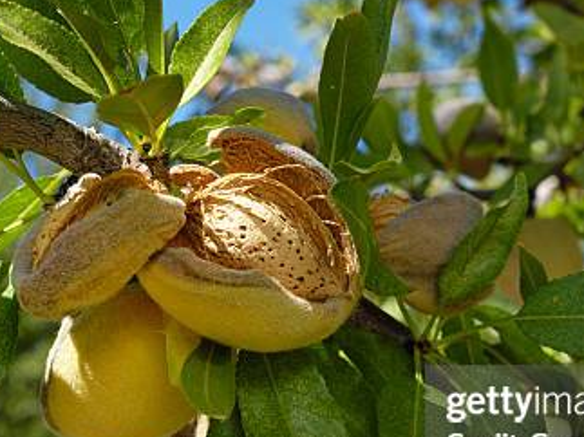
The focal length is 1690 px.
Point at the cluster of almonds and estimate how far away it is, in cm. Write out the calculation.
Position in the image: (183, 278)
Endpoints: (42, 394), (324, 167)
Apparent size = sqrt((324 - 42)^2 + (394 - 167)^2) = 362 px
Real size ≈ 6.8 cm
Distance from the camera = focal length * real size / apparent size = 1690 * 6.8 / 362 = 31.7 cm
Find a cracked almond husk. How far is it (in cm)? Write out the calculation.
Position in the image: (259, 253)
Endpoints: (235, 345), (288, 145)
Apparent size = sqrt((288 - 235)^2 + (345 - 145)^2) = 207 px
Real size ≈ 3.9 cm
Distance from the camera = focal length * real size / apparent size = 1690 * 3.9 / 207 = 31.8 cm
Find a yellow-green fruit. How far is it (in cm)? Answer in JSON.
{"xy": [113, 376], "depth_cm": 32.5}
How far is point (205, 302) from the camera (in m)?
0.306
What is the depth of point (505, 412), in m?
0.359
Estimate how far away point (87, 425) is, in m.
0.330
